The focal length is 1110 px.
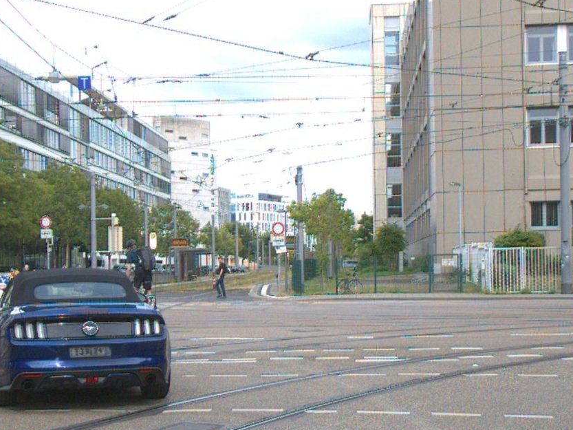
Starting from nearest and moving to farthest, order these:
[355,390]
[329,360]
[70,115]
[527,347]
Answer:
1. [355,390]
2. [329,360]
3. [527,347]
4. [70,115]

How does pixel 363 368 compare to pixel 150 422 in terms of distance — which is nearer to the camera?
pixel 150 422

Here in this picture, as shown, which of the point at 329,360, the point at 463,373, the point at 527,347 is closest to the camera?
the point at 463,373

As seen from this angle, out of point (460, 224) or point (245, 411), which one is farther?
point (460, 224)

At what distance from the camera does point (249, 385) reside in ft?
41.9

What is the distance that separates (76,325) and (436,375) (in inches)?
192

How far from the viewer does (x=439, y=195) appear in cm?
6650

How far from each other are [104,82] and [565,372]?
1481 centimetres

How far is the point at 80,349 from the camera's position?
10556 millimetres

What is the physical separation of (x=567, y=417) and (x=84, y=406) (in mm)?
4693

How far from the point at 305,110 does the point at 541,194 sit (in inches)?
1521

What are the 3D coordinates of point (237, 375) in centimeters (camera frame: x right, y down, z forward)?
(-61, 192, 1390)

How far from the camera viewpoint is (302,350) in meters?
17.5

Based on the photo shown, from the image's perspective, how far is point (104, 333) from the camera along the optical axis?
34.9ft

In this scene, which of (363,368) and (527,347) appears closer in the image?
(363,368)

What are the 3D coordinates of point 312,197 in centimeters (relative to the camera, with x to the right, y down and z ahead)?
(135, -83, 5755)

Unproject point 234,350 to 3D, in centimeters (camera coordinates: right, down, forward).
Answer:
(-83, 208, 1785)

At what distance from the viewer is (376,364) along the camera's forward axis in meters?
15.0

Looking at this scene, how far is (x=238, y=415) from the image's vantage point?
1027 centimetres

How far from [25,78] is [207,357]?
1505 cm

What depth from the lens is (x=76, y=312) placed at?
1074 centimetres

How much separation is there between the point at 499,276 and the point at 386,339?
3236cm

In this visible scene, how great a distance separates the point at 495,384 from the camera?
1257 centimetres
